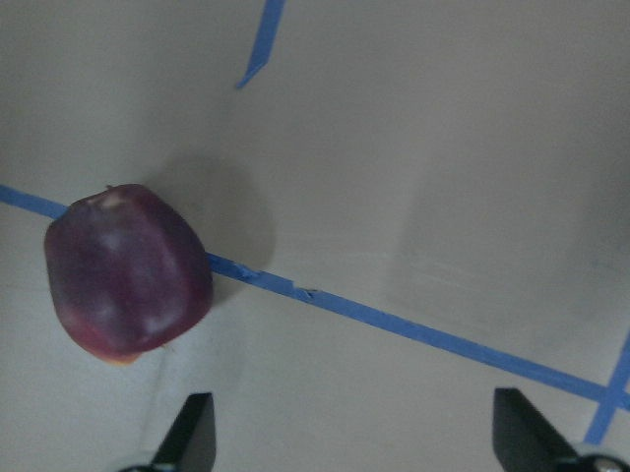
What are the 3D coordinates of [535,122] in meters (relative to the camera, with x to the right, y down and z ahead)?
(0.116, -0.060, 0.241)

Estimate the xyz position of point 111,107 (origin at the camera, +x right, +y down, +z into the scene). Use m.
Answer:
(-0.116, -0.073, 0.259)

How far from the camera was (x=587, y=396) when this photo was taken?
259 mm

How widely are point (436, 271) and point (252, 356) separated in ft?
0.389

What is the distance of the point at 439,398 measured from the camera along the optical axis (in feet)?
0.874

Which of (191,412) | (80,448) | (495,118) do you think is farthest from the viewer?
(80,448)

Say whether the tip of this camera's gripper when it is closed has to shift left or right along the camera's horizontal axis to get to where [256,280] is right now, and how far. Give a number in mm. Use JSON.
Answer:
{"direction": "left", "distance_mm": 47}

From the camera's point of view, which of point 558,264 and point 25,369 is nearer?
point 558,264

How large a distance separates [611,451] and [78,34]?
1.264 ft

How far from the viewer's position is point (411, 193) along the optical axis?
0.826ft

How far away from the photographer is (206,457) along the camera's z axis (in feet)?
0.444

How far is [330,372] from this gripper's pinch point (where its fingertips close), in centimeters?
11.2

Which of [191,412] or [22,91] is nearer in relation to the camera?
[191,412]

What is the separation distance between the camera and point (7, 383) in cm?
29.0

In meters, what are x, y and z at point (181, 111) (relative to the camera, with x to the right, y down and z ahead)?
(-0.076, -0.070, 0.256)

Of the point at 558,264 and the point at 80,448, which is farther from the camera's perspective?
the point at 80,448

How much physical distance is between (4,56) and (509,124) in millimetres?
285

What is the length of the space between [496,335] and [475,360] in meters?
0.018

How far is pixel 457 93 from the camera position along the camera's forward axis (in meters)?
0.243

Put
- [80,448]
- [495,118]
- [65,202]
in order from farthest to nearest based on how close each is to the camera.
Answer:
1. [80,448]
2. [65,202]
3. [495,118]

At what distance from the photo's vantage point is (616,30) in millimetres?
232

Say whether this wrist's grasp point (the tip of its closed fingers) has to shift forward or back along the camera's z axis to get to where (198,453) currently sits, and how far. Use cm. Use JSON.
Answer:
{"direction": "back", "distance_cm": 3.3}

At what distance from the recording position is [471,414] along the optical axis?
10.48 inches

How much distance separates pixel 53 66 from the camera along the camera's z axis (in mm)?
259

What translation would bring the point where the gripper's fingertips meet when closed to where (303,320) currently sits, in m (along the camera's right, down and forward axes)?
(-0.020, -0.009, 0.107)

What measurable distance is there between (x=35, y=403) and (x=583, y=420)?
0.333 meters

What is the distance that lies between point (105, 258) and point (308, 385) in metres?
0.137
